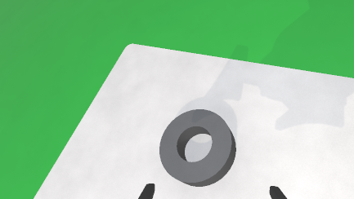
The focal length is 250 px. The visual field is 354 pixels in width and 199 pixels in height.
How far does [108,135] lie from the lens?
0.909 ft

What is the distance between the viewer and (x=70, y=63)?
1.204 feet

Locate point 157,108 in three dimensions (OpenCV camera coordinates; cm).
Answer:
(-2.0, 0.9, 26.8)

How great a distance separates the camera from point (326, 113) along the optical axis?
19.5 centimetres

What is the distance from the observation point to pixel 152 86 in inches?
11.22

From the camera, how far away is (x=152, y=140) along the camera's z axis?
251mm

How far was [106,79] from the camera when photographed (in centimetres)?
32.1

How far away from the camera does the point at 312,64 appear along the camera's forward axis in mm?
220

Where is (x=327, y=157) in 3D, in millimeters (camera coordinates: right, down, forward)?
(116, 45, 179)

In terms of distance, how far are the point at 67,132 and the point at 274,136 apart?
234 millimetres

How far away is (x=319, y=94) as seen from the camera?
8.05 inches

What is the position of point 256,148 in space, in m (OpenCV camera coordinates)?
(0.068, 0.042, 0.205)

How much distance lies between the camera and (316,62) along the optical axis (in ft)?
0.722
